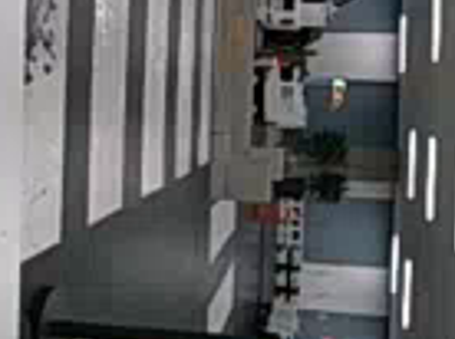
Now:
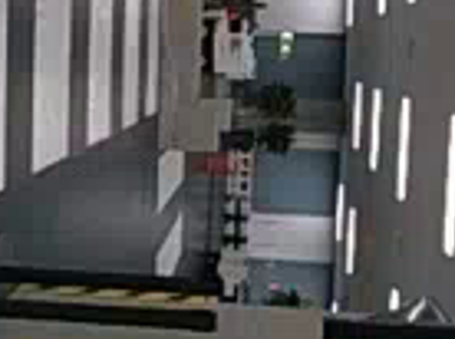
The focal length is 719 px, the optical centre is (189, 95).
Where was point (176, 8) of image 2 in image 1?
[228, 59]
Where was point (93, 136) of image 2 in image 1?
[147, 188]
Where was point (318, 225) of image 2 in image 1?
[371, 276]
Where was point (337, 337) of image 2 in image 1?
out of view
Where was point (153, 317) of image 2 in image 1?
out of view
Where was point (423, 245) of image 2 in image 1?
out of view
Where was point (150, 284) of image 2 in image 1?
out of view
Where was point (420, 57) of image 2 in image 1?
out of view
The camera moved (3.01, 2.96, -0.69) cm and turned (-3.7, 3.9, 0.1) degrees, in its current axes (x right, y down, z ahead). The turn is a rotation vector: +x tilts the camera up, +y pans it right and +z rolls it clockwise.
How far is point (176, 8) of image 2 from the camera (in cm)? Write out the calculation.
In image 1: (228, 59)
Lens distortion: small
With the camera's turn undone = (228, 59) rotated by (3.7, -3.9, -0.1) degrees = (179, 12)
Shift in y = 12 − 8 = 4 px, too small to triangulate
Depth ≈ 711.9 cm
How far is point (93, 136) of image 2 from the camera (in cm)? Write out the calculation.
In image 1: (147, 188)
Lens distortion: small
With the camera's turn undone = (147, 188) rotated by (3.7, -3.9, -0.1) degrees = (98, 142)
Shift in y = 142 − 136 = 6 px, too small to triangulate
Depth ≈ 422.6 cm
